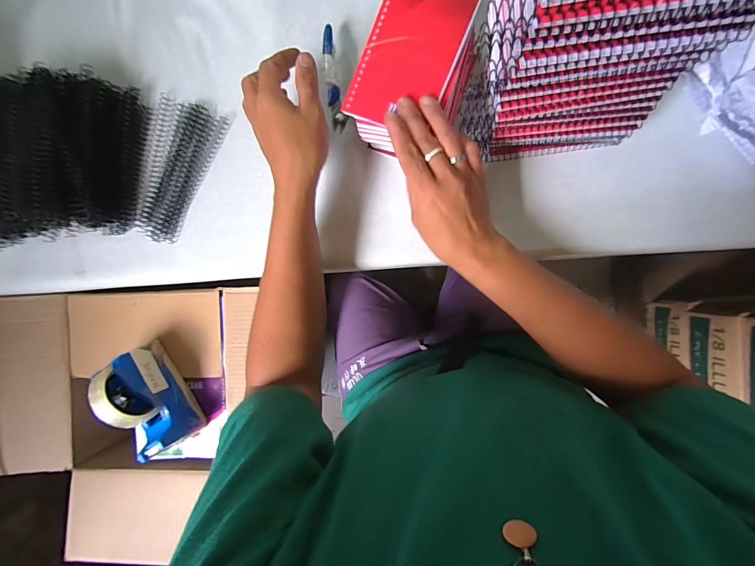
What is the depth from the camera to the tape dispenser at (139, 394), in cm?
50.3
